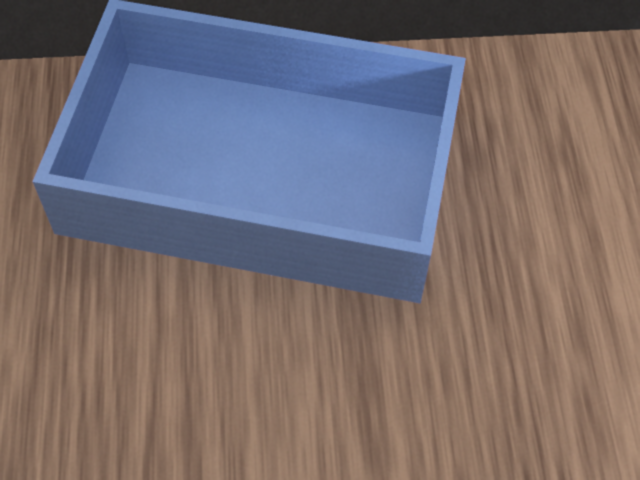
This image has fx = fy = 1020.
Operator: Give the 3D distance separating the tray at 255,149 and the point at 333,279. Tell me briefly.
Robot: approx 57 mm
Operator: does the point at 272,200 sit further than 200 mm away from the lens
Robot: yes
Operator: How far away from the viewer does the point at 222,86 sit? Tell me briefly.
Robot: Estimated at 359 mm.
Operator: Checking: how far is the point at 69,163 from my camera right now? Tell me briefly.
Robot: Close to 323 mm.
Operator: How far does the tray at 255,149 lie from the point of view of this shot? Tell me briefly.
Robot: About 346 mm.
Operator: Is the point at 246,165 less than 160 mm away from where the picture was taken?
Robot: no
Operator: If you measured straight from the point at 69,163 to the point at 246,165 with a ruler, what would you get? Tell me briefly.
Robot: Somewhere around 58 mm.
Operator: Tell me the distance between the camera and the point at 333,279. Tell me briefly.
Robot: 319 mm from the camera.
